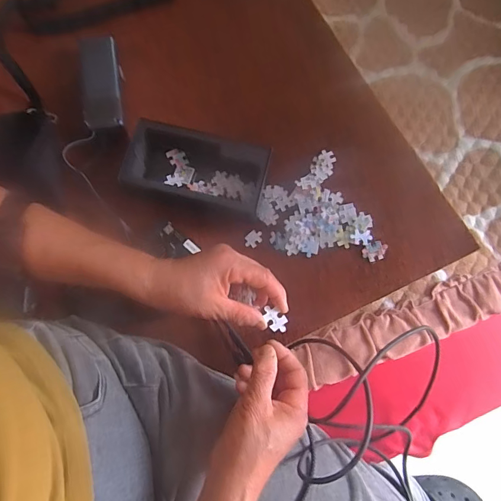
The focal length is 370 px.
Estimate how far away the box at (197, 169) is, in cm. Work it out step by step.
Edge pixels: (126, 150), (264, 184)
Physical span: about 19.3 cm
Apparent span = sqrt((264 - 126)^2 + (184 - 150)^2) = 142 px
Depth = focal length * physical span / apparent span = 370 * 19.3 / 142 = 50.3 cm
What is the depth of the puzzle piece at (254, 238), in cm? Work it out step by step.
Edge pixels: (253, 229), (253, 248)
Physical span: about 2.7 cm
Apparent span = 248 - 229 = 19 px
Depth = focal length * physical span / apparent span = 370 * 2.7 / 19 = 52.6 cm
